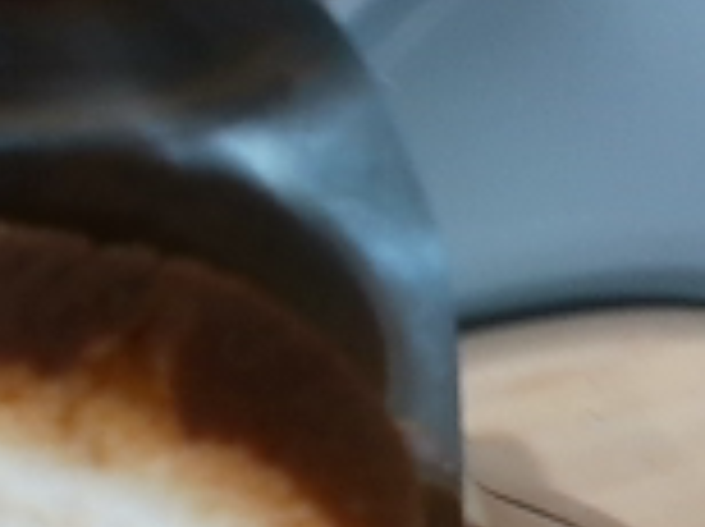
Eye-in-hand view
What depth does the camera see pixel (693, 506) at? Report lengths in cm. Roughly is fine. 26 cm
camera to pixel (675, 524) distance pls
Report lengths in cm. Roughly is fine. 26 cm
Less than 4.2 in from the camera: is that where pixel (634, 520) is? no
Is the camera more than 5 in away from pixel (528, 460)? yes
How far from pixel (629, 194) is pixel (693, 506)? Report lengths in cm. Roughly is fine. 7 cm
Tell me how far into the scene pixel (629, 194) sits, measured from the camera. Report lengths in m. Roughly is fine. 0.23 m
